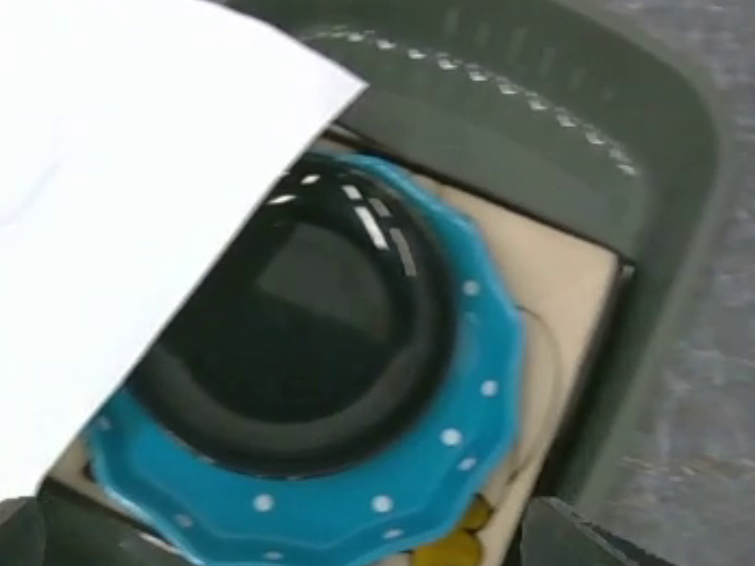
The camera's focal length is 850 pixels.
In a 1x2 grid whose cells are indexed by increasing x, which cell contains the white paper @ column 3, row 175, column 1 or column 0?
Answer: column 0
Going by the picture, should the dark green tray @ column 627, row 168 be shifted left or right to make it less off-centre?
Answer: left
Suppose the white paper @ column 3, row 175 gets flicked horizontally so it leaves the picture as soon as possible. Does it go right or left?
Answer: left
